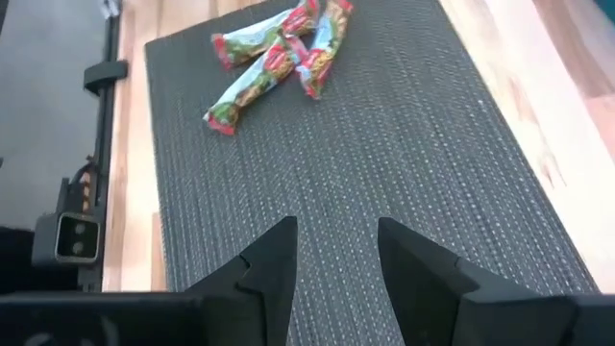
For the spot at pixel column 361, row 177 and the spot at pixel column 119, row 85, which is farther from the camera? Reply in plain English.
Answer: The spot at pixel column 119, row 85, it's more distant.
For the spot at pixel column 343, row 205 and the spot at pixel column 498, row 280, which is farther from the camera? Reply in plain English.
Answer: The spot at pixel column 343, row 205, it's more distant.
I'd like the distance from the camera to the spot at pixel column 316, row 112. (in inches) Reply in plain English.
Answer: Estimated at 13.1 inches.
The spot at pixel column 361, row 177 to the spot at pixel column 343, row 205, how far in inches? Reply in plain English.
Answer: It's about 1.3 inches.
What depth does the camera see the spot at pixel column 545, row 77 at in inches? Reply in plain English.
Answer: 12.1 inches.
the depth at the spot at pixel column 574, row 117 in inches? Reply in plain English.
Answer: Close to 11.4 inches.
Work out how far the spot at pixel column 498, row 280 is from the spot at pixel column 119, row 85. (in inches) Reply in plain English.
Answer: approx 17.7 inches
